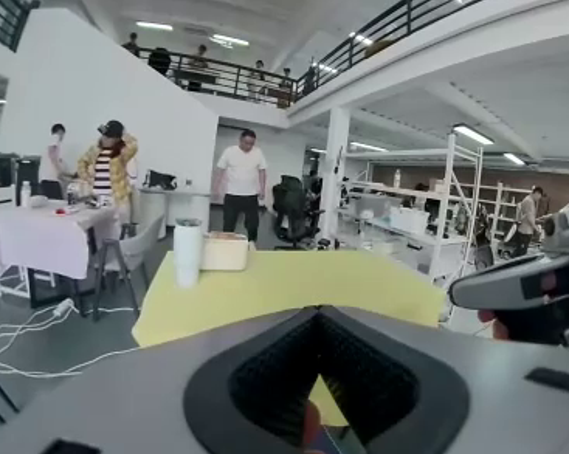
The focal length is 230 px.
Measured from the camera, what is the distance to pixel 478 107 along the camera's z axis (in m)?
2.466

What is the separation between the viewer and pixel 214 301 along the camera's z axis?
0.775 m

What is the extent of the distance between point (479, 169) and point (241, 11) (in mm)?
7962

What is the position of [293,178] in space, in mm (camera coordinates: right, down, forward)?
(113, -607, 2910)

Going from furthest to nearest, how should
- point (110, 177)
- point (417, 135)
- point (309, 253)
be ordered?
point (417, 135) > point (110, 177) > point (309, 253)

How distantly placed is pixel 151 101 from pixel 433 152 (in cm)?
406.6

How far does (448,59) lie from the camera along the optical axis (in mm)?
1479

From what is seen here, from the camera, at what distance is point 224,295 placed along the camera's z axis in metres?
0.822

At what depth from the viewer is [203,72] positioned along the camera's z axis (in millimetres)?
5184

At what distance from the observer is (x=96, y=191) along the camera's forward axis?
1.860 metres

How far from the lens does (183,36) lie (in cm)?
655.2

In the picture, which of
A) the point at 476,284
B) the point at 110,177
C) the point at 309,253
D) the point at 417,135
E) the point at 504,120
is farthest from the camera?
the point at 417,135

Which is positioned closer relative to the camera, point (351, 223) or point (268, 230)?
point (351, 223)

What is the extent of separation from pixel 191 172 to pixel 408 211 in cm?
331.6

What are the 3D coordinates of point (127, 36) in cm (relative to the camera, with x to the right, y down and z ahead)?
(-568.0, -624.1, 576.8)

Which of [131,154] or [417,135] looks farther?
[417,135]

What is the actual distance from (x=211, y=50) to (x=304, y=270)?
31.078 ft

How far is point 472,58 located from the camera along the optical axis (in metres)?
1.266

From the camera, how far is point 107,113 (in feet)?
9.971

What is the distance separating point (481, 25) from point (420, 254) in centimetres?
222.1

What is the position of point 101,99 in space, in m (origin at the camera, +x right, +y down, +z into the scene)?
(-2.988, -1.879, 2.939)

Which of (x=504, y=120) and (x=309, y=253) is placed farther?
(x=504, y=120)

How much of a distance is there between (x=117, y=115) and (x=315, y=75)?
4.339 m
